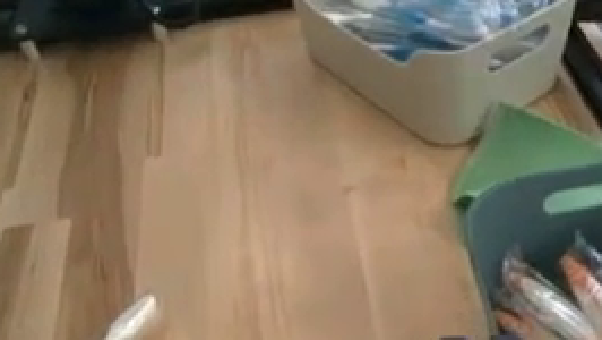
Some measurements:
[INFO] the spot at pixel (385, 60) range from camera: 50 cm
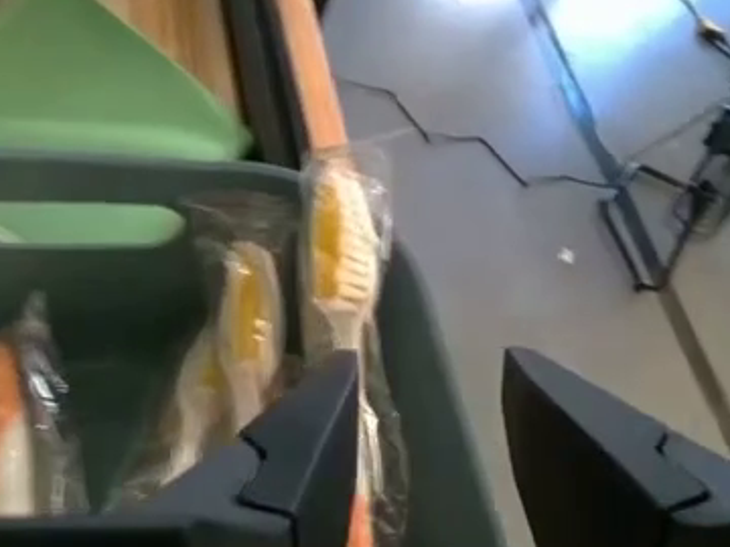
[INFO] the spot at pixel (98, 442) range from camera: 16 cm
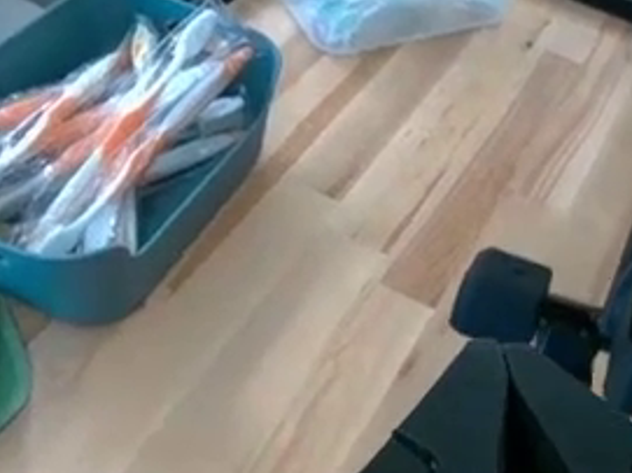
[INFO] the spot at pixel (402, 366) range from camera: 43 cm
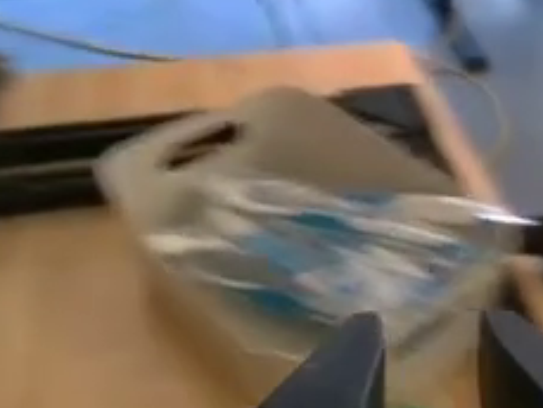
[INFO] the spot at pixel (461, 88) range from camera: 225 cm
